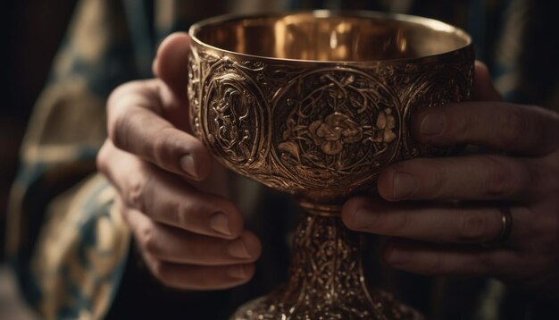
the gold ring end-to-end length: 2.0 cm
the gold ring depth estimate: 56.6 cm
